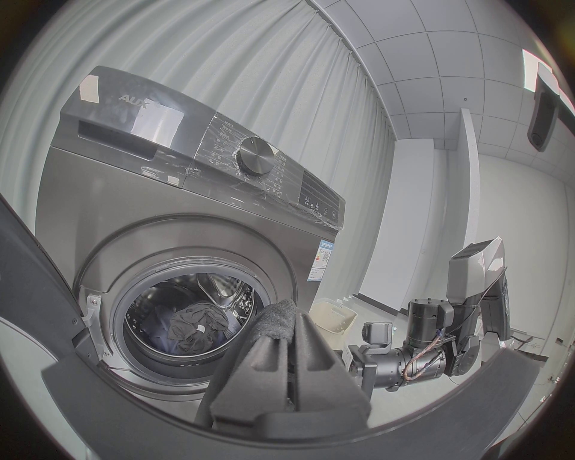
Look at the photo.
Give an estimate of the distance between the surface at column 397, row 315 and the surface at column 337, row 215.
[1] 2444 mm
[2] 1125 mm
1
depth from camera for the surface at column 189, row 219
[1] 735 mm
[2] 195 mm
[3] 379 mm
[4] 1426 mm
2
Quick check: how far is the surface at column 189, row 219 from the surface at column 321, row 240?
[1] 291 mm
[2] 626 mm
1
From the camera, how far is the surface at column 337, row 215?
[1] 756 mm
[2] 205 mm
[3] 107 mm
[4] 394 mm
4
How far is it from the surface at column 302, row 235 over to the surface at column 362, row 128?
[1] 3803 mm
[2] 8098 mm
[3] 1786 mm
3
